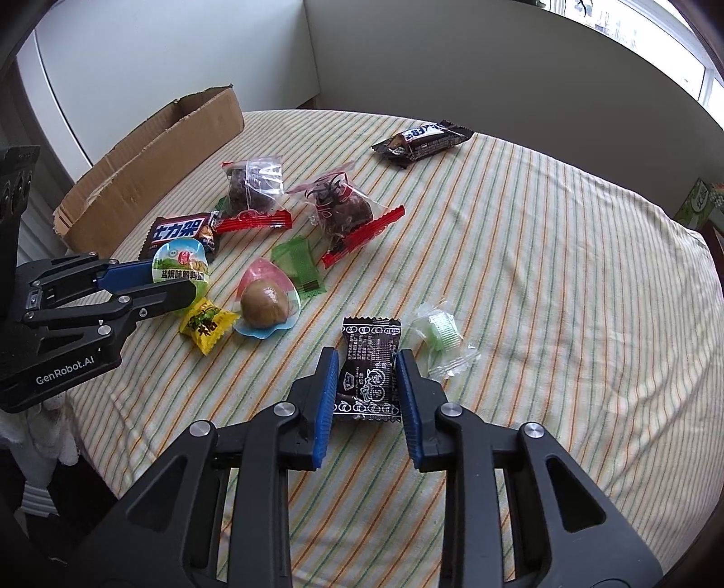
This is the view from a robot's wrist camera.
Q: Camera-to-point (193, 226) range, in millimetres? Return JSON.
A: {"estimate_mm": 170}
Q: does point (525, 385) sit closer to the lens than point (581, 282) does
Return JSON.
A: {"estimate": true}
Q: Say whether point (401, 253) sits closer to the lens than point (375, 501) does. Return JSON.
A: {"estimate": false}
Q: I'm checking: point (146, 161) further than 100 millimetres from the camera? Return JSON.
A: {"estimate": true}
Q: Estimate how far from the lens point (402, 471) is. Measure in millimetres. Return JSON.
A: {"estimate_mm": 100}
